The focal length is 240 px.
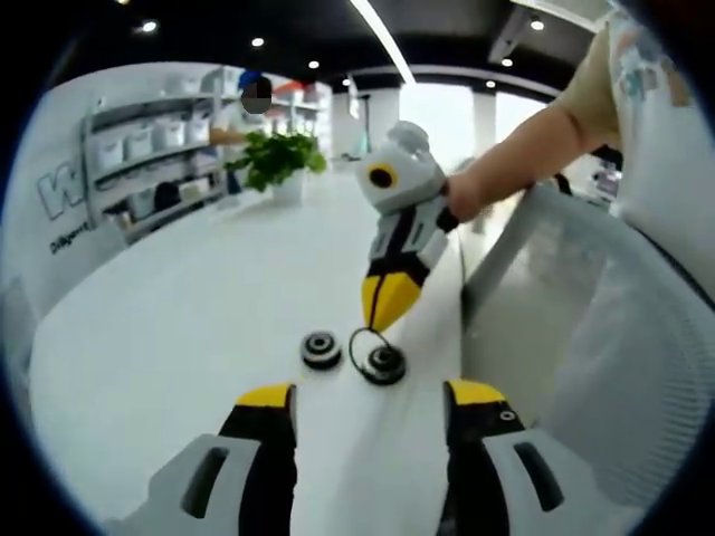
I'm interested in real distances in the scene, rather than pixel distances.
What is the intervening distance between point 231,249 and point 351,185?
2.467ft

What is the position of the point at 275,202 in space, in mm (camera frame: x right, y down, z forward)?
(-366, -296, 896)

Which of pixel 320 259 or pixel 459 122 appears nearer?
pixel 320 259

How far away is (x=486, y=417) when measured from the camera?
0.070m

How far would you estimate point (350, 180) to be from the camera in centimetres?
125.9

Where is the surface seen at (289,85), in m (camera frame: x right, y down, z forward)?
(-1.205, -3.049, 2.788)

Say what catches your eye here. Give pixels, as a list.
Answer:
- thin black rubber ring [355, 347]

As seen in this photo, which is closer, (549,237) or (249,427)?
(249,427)

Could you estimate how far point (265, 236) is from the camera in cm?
56.8

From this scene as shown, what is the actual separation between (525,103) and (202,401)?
5.840 m

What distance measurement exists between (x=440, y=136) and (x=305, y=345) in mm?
5289

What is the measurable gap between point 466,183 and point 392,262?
151 mm

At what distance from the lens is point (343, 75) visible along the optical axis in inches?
142.79

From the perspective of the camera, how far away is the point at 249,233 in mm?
591

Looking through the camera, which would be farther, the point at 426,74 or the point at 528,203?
the point at 426,74

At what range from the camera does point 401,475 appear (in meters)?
0.133

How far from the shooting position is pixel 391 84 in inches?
154.20

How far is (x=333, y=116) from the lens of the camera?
13.941ft
